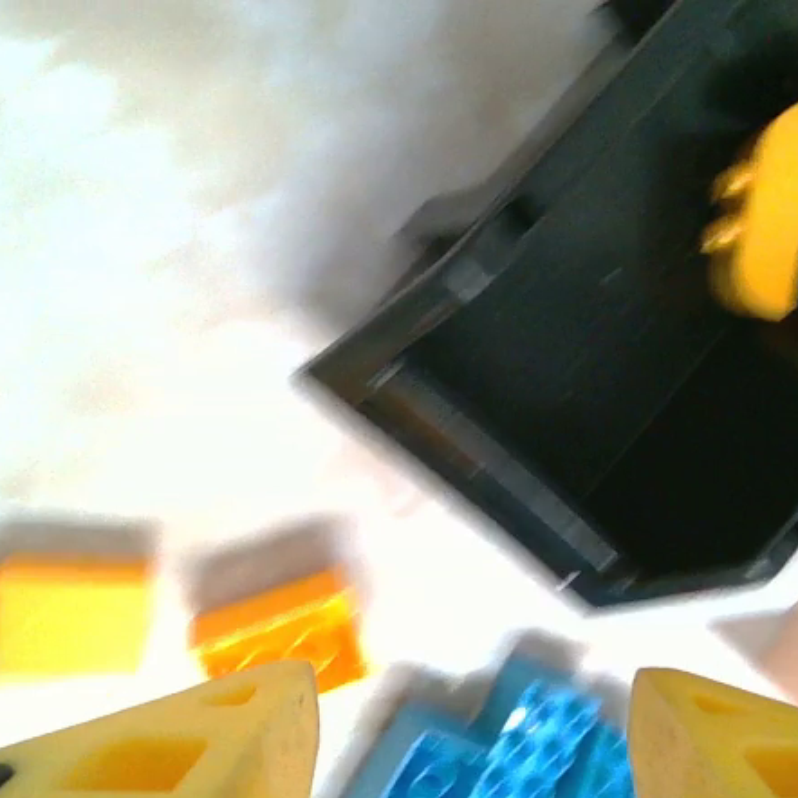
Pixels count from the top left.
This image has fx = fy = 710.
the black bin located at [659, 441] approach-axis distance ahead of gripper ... 14.9 cm
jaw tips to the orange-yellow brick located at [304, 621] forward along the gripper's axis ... 9.3 cm
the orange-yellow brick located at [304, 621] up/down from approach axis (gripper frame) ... 6.7 cm down
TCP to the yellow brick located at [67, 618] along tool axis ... 8.0 cm
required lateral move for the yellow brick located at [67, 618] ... left
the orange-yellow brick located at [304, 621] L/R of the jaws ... left
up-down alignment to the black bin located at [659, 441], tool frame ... 3.5 cm down
